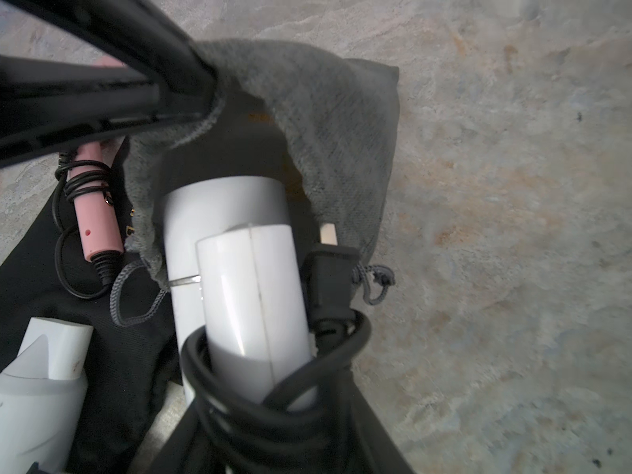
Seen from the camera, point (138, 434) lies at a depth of 8 inches.
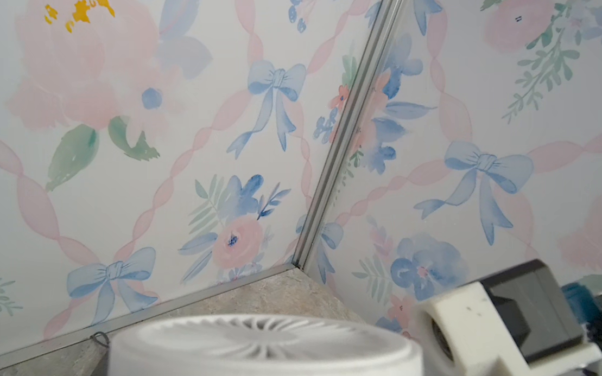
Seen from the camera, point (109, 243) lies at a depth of 20 inches.
